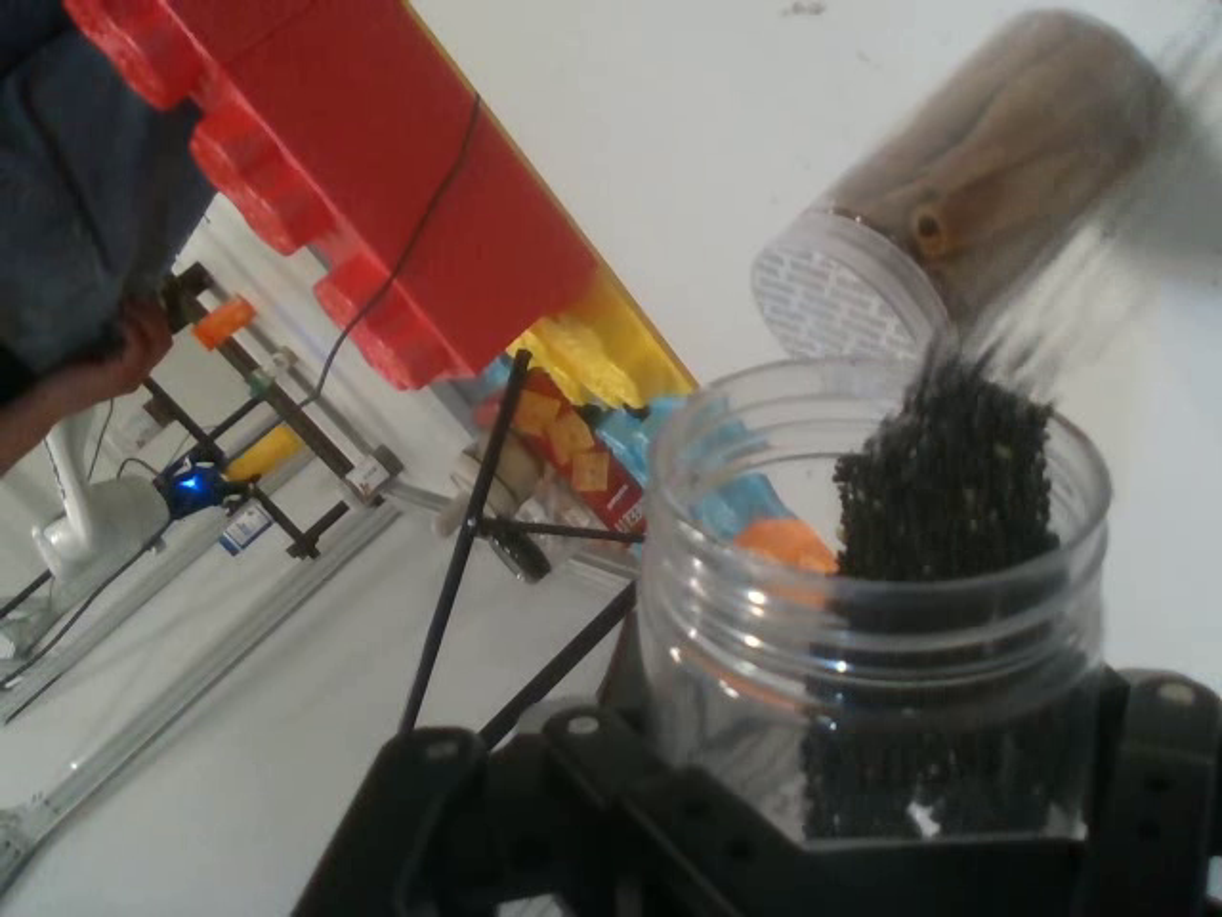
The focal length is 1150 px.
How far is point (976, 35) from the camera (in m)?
0.379
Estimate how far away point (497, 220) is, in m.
0.927
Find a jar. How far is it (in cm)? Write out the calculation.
Position in the image: (930, 230)
Opposite edges: (899, 132), (1030, 273)
Apparent size = sqrt((1030 - 899)^2 + (273 - 132)^2) = 192 px
Actual size ≈ 5.6 cm
Depth = focal length * actual size / apparent size = 1150 * 5.6 / 192 = 33.5 cm
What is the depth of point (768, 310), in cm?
35.4
